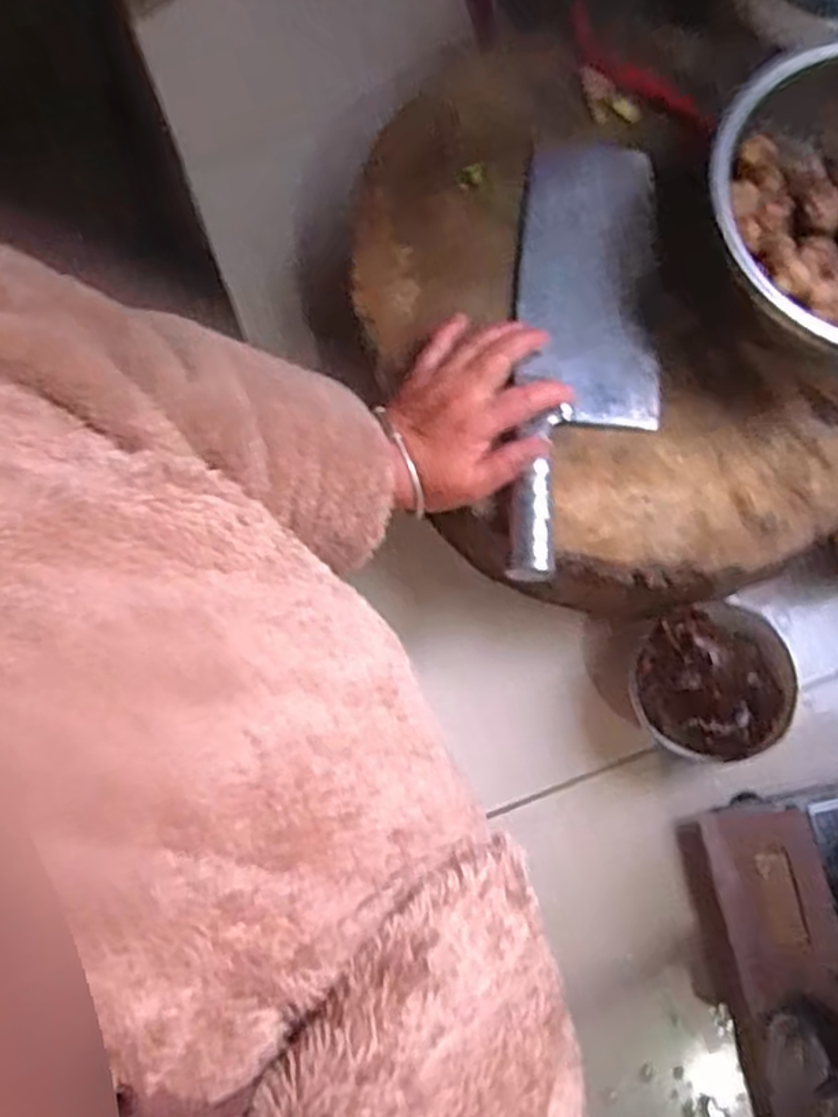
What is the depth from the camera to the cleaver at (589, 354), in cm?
59.1
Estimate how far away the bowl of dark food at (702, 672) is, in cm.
63.7
